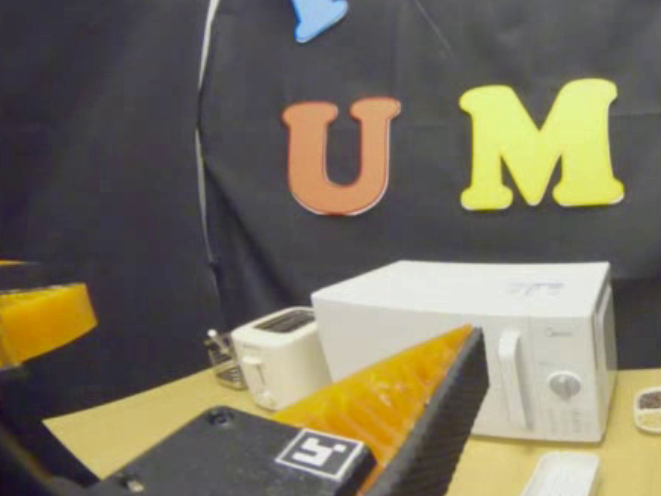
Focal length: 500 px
Work out how far the spot at pixel (655,61) is from the camera's viewpoint. Answer: 750 millimetres
The spot at pixel (325,44) is how far from the spot at pixel (623,253)? Answer: 895 millimetres
Tell me how far into the scene the spot at pixel (623,253) sits, measured from the camera. Answer: 848 millimetres
Of the spot at pixel (442,103) and the spot at pixel (610,67), which sits deeper in the scene? Answer: the spot at pixel (442,103)
Calculate the distance from the spot at pixel (442,103) to the spot at pixel (395,220). Answer: 311 millimetres
